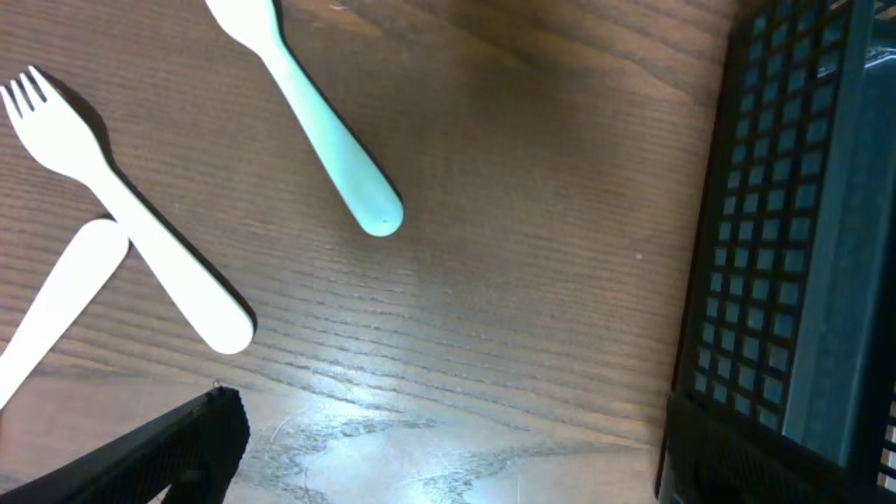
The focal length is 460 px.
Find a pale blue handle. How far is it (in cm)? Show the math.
Pixel: (366, 189)
Opposite edges: (276, 50), (392, 232)
Apparent span = √((392 − 276)² + (232 − 50)²) = 216 px
True span ≈ 10.1 cm
Depth = focal length × true span ÷ apparent span = 460 × 10.1 ÷ 216 = 21.5 cm
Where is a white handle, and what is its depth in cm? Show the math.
Pixel: (94, 252)
Opposite edges: (36, 298), (69, 325)
Apparent span = √((69 − 36)² + (325 − 298)²) = 43 px
True span ≈ 1.9 cm
Depth = focal length × true span ÷ apparent span = 460 × 1.9 ÷ 43 = 20.3 cm
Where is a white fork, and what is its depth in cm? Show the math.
Pixel: (58, 137)
Opposite edges: (10, 84), (244, 348)
Apparent span = √((244 − 10)² + (348 − 84)²) = 353 px
True span ≈ 15.8 cm
Depth = focal length × true span ÷ apparent span = 460 × 15.8 ÷ 353 = 20.6 cm
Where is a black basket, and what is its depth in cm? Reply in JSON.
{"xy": [786, 373], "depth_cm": 16.1}
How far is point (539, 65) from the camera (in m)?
0.228
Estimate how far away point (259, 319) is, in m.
0.220
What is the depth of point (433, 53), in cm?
22.3
